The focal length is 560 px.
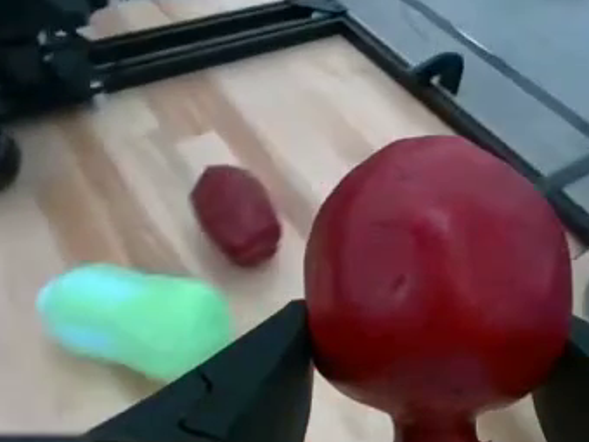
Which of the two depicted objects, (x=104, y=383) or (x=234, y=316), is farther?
(x=234, y=316)

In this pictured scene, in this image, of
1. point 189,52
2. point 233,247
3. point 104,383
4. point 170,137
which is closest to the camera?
point 104,383

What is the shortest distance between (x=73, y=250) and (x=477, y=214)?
45.0 cm

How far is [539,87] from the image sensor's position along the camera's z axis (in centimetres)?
228.2

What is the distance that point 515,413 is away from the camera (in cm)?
34.2

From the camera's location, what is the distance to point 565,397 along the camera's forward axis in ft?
0.267

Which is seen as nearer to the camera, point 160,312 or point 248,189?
point 160,312

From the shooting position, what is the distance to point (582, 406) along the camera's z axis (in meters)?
0.077

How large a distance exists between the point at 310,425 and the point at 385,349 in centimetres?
32.6

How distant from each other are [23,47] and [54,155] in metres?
0.100

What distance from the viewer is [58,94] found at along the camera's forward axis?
1.942ft

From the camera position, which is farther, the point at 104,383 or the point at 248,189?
the point at 248,189

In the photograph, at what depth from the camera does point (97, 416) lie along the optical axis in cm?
38.6

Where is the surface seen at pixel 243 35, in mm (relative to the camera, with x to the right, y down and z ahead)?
(-59, -223, 690)

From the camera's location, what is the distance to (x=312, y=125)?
60.3cm

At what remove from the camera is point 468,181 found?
0.084m

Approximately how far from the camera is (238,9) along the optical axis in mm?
731

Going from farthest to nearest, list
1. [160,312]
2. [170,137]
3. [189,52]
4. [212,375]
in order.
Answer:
[189,52], [170,137], [160,312], [212,375]

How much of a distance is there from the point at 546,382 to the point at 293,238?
410mm

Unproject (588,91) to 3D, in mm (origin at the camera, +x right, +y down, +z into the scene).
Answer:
(1277, -568, 2299)

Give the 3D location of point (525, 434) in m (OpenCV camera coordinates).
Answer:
(0.147, 0.136, 0.338)

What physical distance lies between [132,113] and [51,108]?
0.251 ft

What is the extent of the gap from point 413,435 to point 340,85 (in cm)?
59.8
